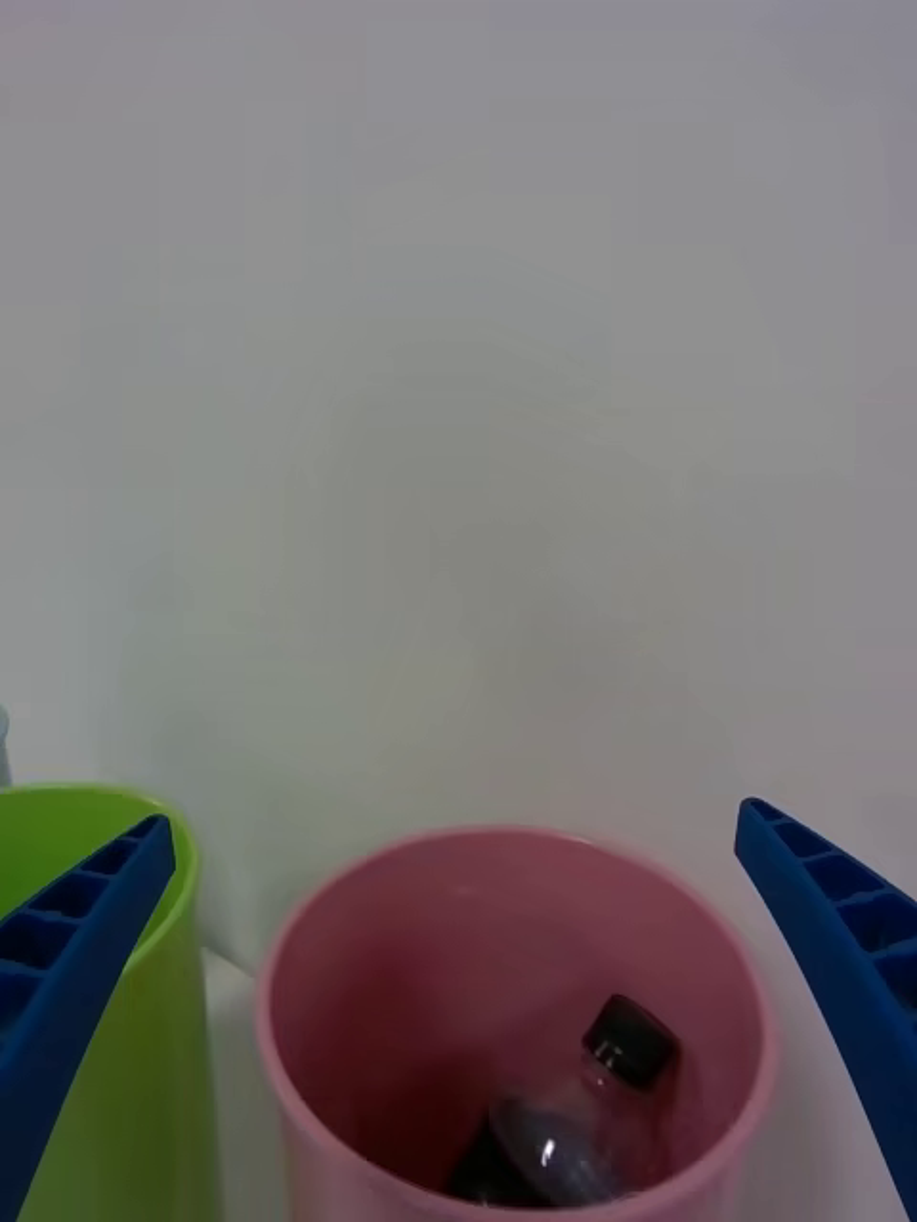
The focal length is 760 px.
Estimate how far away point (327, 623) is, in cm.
39.5
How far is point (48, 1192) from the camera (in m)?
0.249
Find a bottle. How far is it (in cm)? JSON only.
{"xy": [610, 1127], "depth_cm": 29.8}
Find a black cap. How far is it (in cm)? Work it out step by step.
Position in the image: (629, 1041)
Opposite edges: (609, 1069), (652, 1016)
Size in pixels = √((652 - 609)² + (1069 - 1016)²) = 68 px
Real size ≈ 2.8 cm
Distance = focal length × real size / size in pixels = 760 × 2.8 / 68 = 31.3 cm
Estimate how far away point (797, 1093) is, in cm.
31.5
